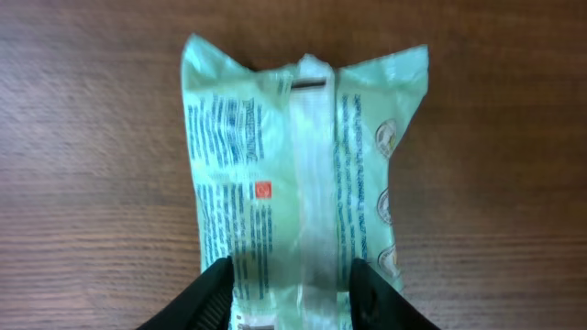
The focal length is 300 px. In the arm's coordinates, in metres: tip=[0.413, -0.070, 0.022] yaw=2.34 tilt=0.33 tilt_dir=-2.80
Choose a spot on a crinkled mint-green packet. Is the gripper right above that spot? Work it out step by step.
Crinkled mint-green packet: pixel (296, 126)
Going straight down, the gripper lands at: (288, 266)
Offset right in the picture ≈ 0.003 m
Offset up in the picture ≈ 0.046 m
Picture right, in the arm's axes = (cos(yaw), sin(yaw)) = (cos(2.34), sin(2.34)) = (-0.696, 0.718)
Picture up, in the arm's axes = (-sin(yaw), cos(yaw)) = (-0.718, -0.696)
Move = offset right × picture right + offset up × picture up = 0.003 × (-0.696, 0.718) + 0.046 × (-0.718, -0.696) = (-0.035, -0.030) m
Goal = tip + move = (0.413, -0.070) + (-0.035, -0.030) = (0.378, -0.100) m
Length of the move = √((-0.035)² + (-0.030)²) = 0.046 m
Lined up (within 0.02 m)? 0.046 ≥ 0.02, so no
